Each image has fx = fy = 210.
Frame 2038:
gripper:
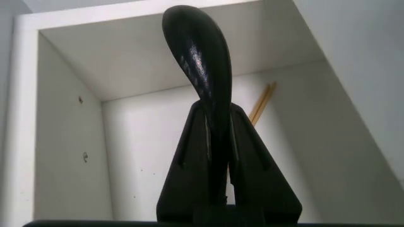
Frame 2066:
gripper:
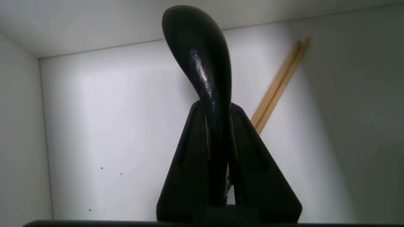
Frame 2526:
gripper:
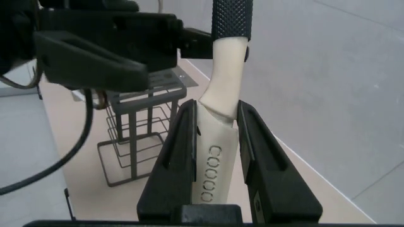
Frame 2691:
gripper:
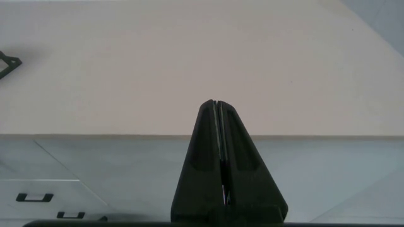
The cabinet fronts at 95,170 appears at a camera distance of 19.6 inches.
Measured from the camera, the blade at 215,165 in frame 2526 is 4.7 inches away.
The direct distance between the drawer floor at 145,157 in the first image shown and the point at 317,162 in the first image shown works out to 9.0 inches.
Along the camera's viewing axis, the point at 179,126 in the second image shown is 7.1 inches out.
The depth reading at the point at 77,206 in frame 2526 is 14.7 inches.
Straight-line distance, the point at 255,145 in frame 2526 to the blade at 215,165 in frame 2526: 1.4 inches.
